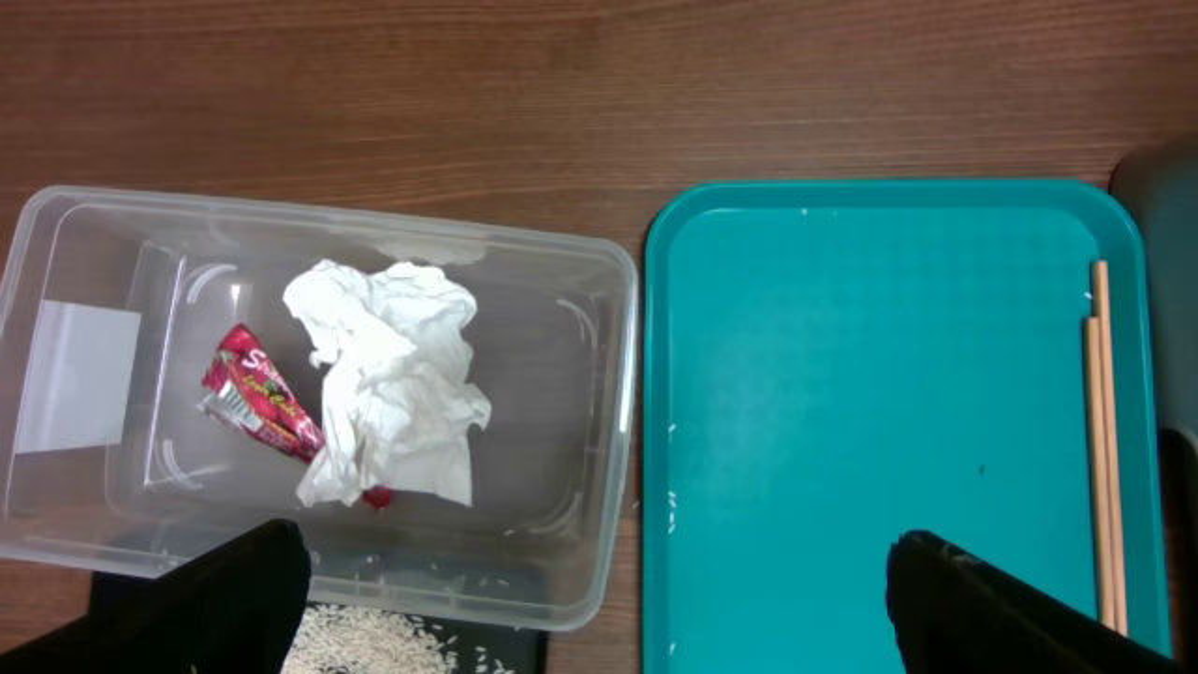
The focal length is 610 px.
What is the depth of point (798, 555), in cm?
37.2
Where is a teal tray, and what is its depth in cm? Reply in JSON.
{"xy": [867, 309], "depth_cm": 38.5}
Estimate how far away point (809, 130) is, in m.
0.401
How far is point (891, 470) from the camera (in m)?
0.375
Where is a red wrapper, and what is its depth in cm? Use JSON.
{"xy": [251, 403], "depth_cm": 35.2}
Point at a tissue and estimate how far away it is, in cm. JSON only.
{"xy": [384, 319], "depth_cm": 35.0}
